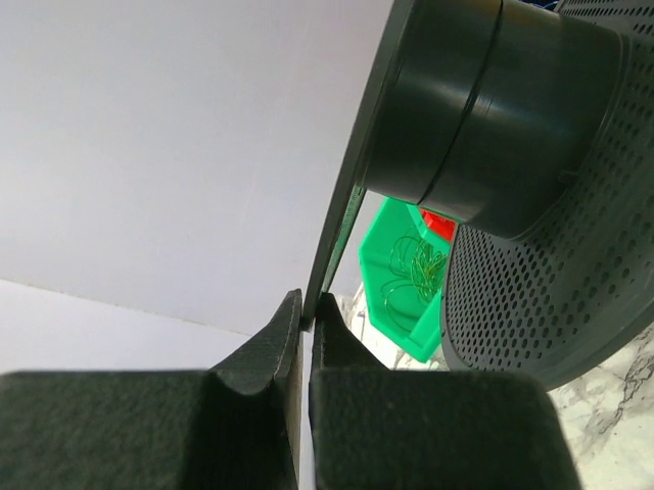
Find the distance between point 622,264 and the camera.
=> It's 3.4 inches away.
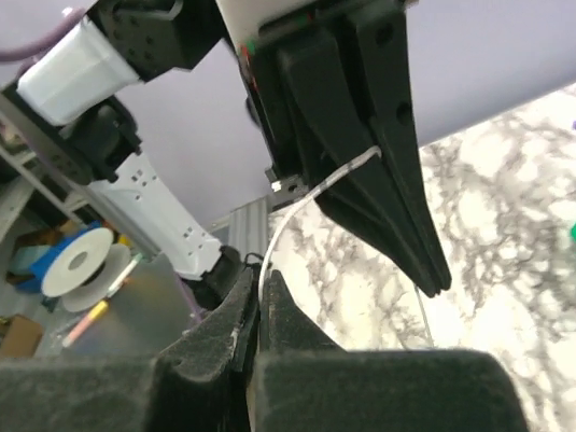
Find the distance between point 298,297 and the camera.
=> It's 26.8 inches away.
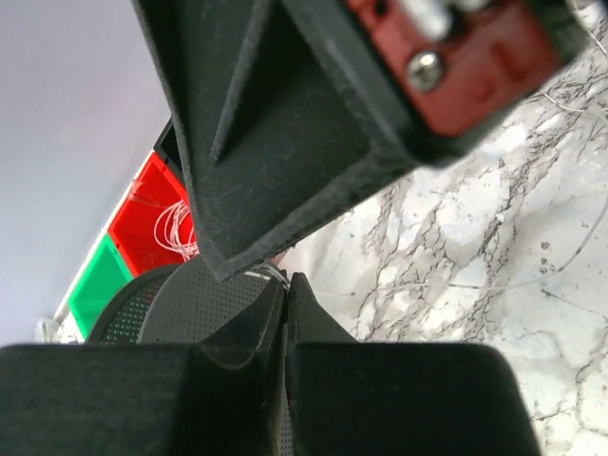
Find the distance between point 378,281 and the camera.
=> It's 13.6 inches away.
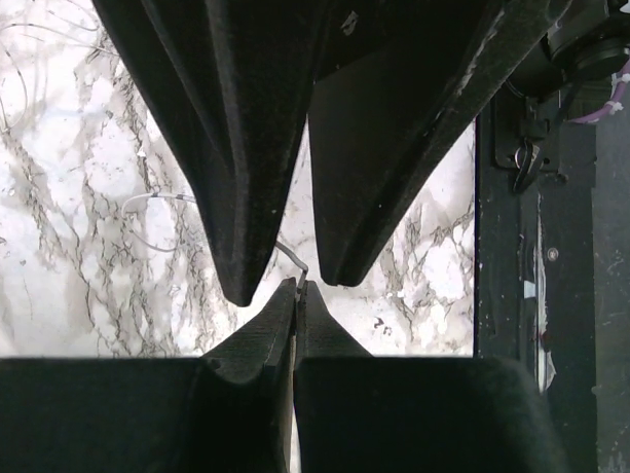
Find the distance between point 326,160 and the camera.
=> It's 4.1 inches away.
